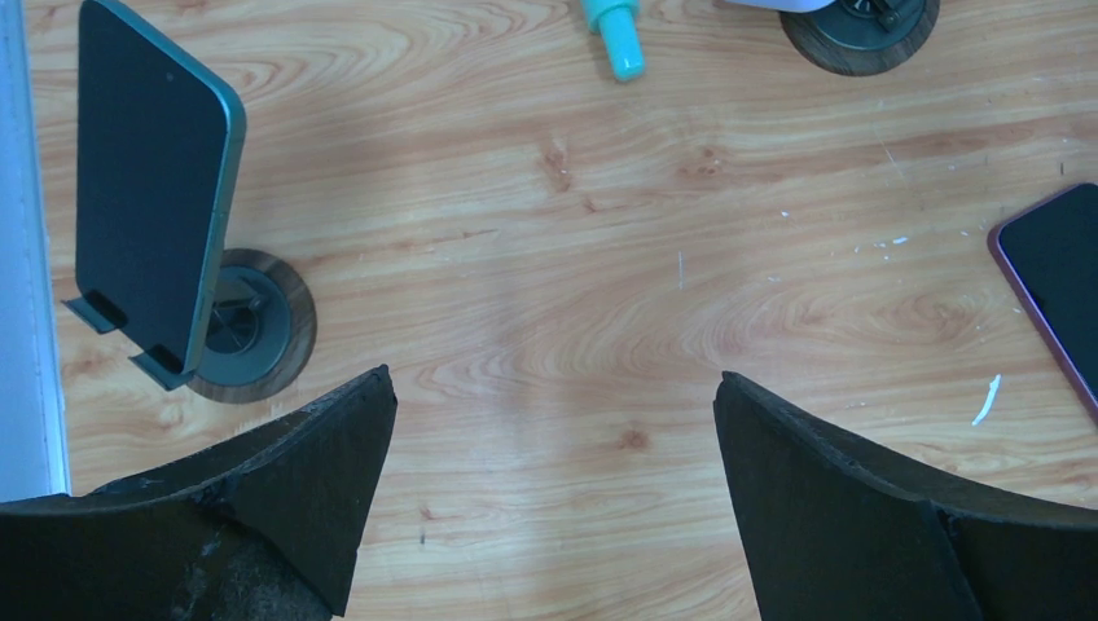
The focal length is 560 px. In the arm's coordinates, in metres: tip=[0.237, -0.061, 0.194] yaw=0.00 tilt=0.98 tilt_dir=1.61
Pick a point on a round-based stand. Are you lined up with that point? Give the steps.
Round-based stand: pixel (859, 35)
Where the gripper would land, going straight down: (569, 372)
Offset right in the picture ~ 0.168 m
Offset up in the picture ~ 0.200 m
Picture right, in the arm's axes = (cos(yaw), sin(yaw)) = (cos(0.00), sin(0.00)) = (1.000, 0.000)
Picture up, in the arm's axes = (-sin(yaw), cos(yaw)) = (0.000, 1.000)
Move = offset right * picture right + offset up * picture up = 0.168 * (1.000, 0.000) + 0.200 * (0.000, 1.000) = (0.168, 0.200) m
Goal = tip + move = (0.237, -0.061) + (0.168, 0.200) = (0.405, 0.139) m
Distance to move = sqrt(0.168**2 + 0.200**2) = 0.261 m
Lined up (within 0.02 m)? 0.261 >= 0.02, so no
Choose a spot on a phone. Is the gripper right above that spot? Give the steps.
Phone: pixel (1042, 245)
Where the gripper would land, going straight down: (569, 372)
Offset right in the picture ~ 0.275 m
Offset up in the picture ~ 0.077 m
Picture right, in the arm's axes = (cos(yaw), sin(yaw)) = (cos(0.00), sin(0.00)) = (1.000, 0.000)
Picture up, in the arm's axes = (-sin(yaw), cos(yaw)) = (0.000, 1.000)
Move = offset right * picture right + offset up * picture up = 0.275 * (1.000, 0.000) + 0.077 * (0.000, 1.000) = (0.275, 0.077) m
Goal = tip + move = (0.237, -0.061) + (0.275, 0.077) = (0.512, 0.016) m
Distance to move = sqrt(0.275**2 + 0.077**2) = 0.286 m
Lined up (within 0.02 m)? 0.286 >= 0.02, so no
